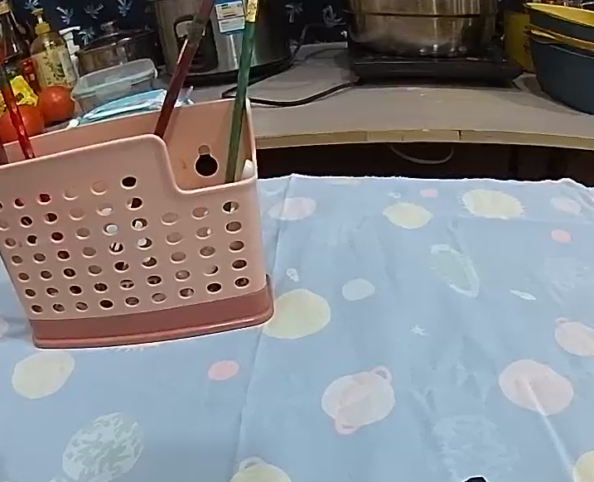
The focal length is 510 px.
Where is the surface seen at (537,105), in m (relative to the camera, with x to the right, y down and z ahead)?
(0.360, -0.217, 0.699)

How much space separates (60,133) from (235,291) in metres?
0.168

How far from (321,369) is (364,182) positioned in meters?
0.270

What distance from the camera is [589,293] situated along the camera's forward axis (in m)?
0.357

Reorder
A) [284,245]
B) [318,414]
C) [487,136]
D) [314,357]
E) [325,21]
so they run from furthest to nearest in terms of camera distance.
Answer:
[325,21]
[487,136]
[284,245]
[314,357]
[318,414]

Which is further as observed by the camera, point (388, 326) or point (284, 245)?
point (284, 245)

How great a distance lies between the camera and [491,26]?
0.778 metres

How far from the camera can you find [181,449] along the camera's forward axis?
0.261 metres

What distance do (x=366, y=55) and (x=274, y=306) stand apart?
0.581m

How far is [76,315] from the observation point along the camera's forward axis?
1.103 feet

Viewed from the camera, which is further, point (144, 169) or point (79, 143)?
point (79, 143)

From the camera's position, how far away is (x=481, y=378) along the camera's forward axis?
29.0 centimetres

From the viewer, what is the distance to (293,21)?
1136 mm

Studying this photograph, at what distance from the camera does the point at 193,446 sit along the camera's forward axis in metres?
0.263

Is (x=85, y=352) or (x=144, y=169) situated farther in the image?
(x=85, y=352)

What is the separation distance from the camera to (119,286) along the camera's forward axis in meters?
0.327

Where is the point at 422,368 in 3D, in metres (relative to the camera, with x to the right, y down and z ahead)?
(0.078, 0.076, 0.301)

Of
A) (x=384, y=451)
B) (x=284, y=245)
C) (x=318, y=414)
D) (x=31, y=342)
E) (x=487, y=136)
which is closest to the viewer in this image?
(x=384, y=451)

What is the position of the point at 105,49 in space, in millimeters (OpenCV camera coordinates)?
(-393, -430, 1003)

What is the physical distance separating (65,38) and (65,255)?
0.987 m

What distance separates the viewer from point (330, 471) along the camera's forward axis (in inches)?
9.57

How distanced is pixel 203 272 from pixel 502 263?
0.777ft

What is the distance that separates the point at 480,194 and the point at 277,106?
0.351 metres
